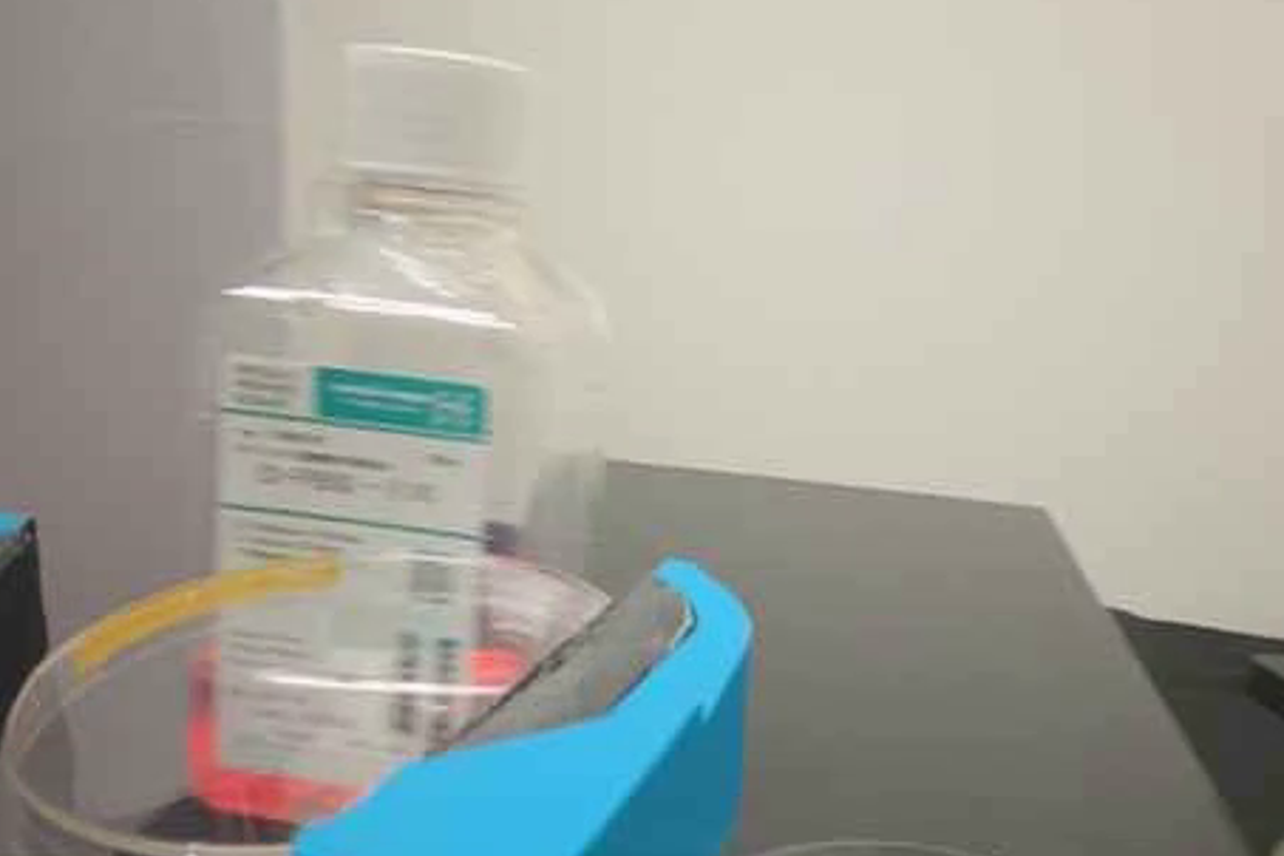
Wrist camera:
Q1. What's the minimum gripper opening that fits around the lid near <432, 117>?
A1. 3.5 cm

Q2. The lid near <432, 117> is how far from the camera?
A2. 25.2 cm

